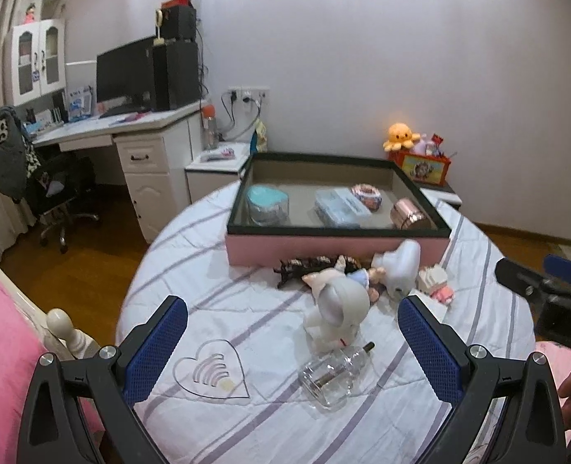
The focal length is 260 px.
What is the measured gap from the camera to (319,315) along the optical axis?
22.2 centimetres

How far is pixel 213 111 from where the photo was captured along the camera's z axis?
1293mm

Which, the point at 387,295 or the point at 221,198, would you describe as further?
the point at 221,198

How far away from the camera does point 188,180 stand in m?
1.26

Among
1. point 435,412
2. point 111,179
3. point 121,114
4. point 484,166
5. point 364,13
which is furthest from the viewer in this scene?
point 111,179

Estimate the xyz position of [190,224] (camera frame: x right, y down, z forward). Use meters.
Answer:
(-0.142, -0.011, 0.362)

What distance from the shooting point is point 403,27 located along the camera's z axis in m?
0.94

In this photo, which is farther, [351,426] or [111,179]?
[111,179]

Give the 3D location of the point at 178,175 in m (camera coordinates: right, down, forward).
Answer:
(-0.537, -0.280, 1.180)

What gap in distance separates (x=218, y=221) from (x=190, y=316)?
16.9 centimetres

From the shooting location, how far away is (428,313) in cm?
8.6

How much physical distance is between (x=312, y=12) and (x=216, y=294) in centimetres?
143.9

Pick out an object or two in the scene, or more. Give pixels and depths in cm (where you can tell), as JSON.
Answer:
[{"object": "copper cylinder", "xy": [410, 214], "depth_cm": 32.7}, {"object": "clear glass bottle", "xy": [333, 376]}, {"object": "white desk", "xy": [139, 126], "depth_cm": 93.6}, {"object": "pink open box", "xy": [296, 248], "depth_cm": 28.7}, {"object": "clear heart plaque", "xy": [213, 373]}, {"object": "clear case", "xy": [340, 209]}]

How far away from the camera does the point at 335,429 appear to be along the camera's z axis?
153 millimetres

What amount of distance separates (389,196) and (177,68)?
118.0 cm

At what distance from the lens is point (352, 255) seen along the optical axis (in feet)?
0.96

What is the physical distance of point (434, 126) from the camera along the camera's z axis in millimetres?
1249

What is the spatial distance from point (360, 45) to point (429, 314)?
57.35 inches
